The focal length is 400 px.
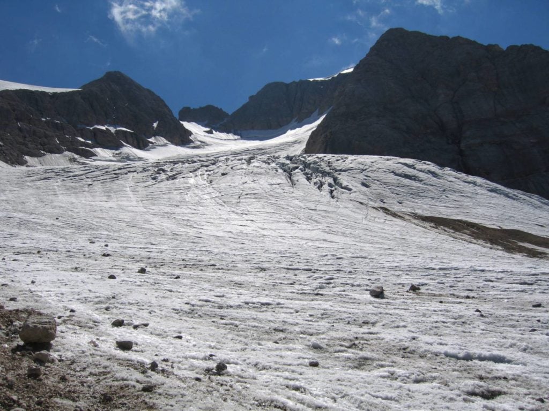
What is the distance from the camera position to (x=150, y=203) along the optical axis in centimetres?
3127

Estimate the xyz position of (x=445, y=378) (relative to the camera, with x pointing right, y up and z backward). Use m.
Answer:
(2.36, -2.39, -5.50)

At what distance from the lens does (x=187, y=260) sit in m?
13.8

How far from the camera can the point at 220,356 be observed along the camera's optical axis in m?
5.77

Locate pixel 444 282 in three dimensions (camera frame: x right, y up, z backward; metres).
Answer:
(4.89, -2.23, -11.46)

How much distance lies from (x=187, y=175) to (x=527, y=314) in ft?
122

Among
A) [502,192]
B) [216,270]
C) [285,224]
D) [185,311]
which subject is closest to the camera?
[185,311]

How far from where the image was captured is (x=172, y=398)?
4.55 m

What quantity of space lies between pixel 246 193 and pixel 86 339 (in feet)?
95.4

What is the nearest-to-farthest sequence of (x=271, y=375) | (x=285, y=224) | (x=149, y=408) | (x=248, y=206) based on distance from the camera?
(x=149, y=408), (x=271, y=375), (x=285, y=224), (x=248, y=206)

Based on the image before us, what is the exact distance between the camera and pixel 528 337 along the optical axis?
708 centimetres

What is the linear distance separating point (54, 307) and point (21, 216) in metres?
18.6

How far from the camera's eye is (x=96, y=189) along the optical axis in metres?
36.7

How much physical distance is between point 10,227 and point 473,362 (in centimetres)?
1999

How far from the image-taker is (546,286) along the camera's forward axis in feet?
36.2

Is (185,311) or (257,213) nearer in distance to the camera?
(185,311)

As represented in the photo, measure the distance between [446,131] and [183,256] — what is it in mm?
71448

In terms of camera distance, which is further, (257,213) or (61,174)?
(61,174)

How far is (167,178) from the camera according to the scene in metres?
41.4

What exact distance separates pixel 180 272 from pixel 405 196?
27.6m

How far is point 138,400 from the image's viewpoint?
14.6 ft

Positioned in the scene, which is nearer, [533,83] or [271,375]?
[271,375]

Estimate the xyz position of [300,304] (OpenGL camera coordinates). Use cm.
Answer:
(58, -223, -895)
